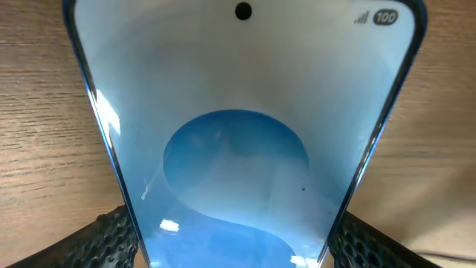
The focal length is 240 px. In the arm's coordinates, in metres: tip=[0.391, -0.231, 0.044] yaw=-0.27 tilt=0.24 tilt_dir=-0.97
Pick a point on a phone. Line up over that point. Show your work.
Phone: pixel (238, 149)
Spot straight below the gripper: (236, 219)
Error right in the image ~ 0.000 m
Error up in the image ~ 0.038 m
Image right, in the arm's axes = (cos(yaw), sin(yaw)) = (cos(-0.27), sin(-0.27)) = (0.964, -0.267)
Image up, in the arm's axes = (-sin(yaw), cos(yaw)) = (0.267, 0.964)
Move = error right * image right + error up * image up = 0.000 * (0.964, -0.267) + 0.038 * (0.267, 0.964) = (0.010, 0.037) m
New position = tip + move = (0.391, -0.231) + (0.010, 0.037) = (0.401, -0.194) m
Length of the move = sqrt(0.010**2 + 0.037**2) = 0.038 m
Lined up before the move (within 0.02 m)? 0.038 >= 0.02, so no
